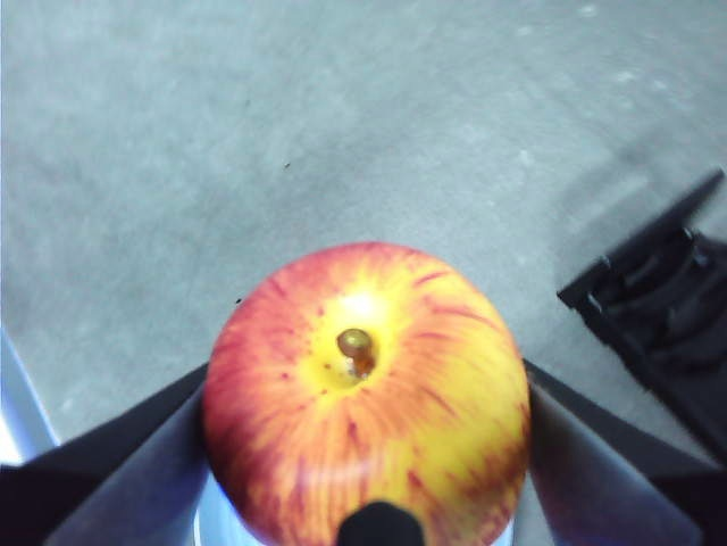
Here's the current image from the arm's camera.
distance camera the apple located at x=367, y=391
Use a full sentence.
The range from the camera to the apple located at x=367, y=391 is 8.9 cm.
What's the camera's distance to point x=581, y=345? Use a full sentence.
The distance from the camera to point x=581, y=345 comes out to 38.7 cm.
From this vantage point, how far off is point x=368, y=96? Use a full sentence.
Relative to the camera, point x=368, y=96 sits at a depth of 45.4 cm.
